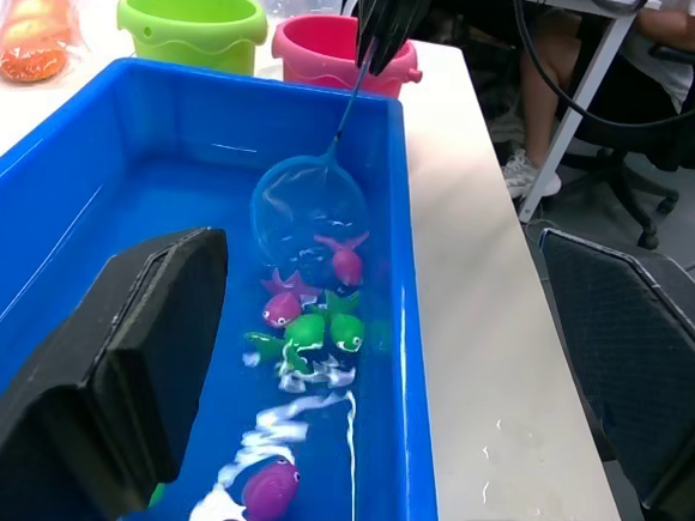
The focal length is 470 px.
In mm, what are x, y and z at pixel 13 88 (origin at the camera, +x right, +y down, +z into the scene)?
(-304, -157, 427)

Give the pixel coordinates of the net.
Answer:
[310, 206]

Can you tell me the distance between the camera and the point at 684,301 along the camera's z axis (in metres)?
0.063

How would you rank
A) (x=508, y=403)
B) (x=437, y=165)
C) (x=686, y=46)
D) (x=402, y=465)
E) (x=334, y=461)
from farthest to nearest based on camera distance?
(x=686, y=46) > (x=437, y=165) > (x=508, y=403) > (x=334, y=461) > (x=402, y=465)

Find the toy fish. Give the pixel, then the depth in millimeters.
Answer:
[318,329], 235 millimeters

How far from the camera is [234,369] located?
227mm

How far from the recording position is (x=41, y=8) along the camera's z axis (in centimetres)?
48.7

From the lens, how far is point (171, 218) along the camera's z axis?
30.7 cm

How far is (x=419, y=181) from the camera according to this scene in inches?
16.17

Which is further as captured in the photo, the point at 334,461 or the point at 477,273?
the point at 477,273

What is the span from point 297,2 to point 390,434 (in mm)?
585

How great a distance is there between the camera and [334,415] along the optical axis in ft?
0.718

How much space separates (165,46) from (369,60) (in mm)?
158

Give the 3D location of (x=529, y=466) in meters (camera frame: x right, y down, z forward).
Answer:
(0.089, 0.102, 0.230)

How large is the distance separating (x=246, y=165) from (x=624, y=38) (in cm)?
137.6

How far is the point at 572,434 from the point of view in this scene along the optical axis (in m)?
0.245

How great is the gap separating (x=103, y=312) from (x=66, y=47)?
508 mm

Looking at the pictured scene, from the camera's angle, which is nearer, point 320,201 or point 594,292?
point 594,292

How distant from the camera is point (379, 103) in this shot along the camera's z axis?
1.028 ft
